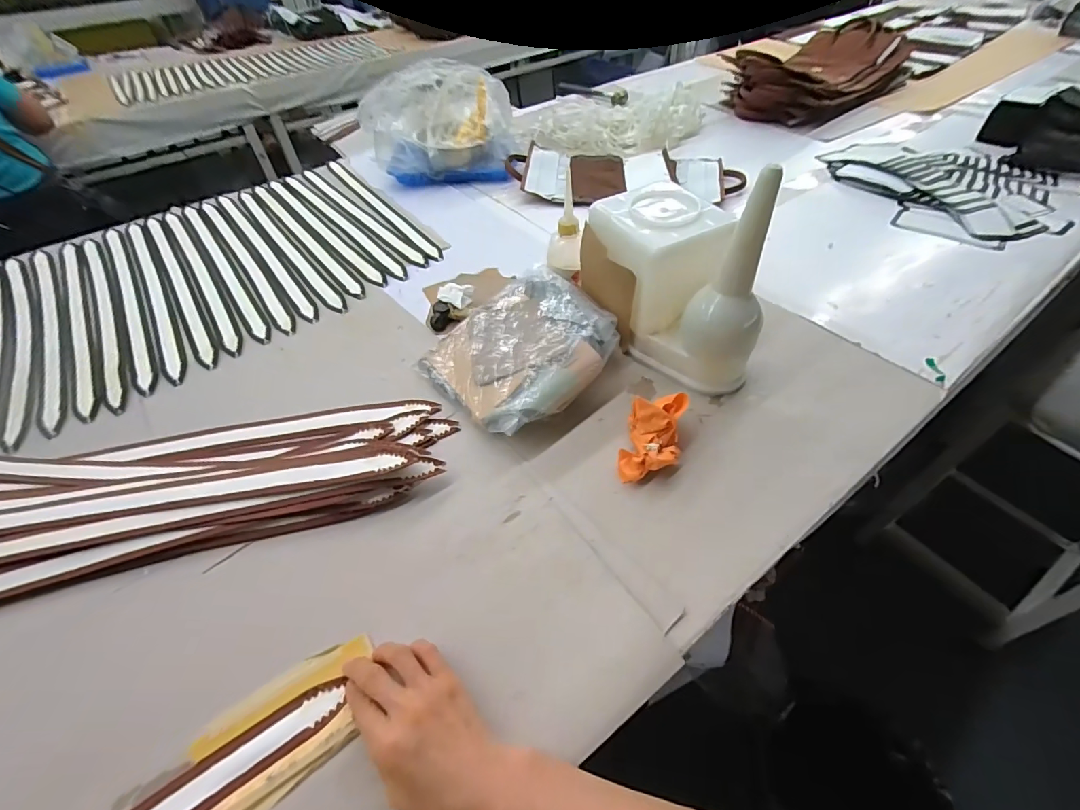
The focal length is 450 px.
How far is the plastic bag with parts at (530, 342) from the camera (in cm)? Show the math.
Edge pixels: (581, 290), (465, 407)
True span ≈ 21.3 cm
Apparent span = sqrt((581 - 465)^2 + (407 - 290)^2) = 165 px
Depth = focal length * true span / apparent span = 450 * 21.3 / 165 = 58.1 cm
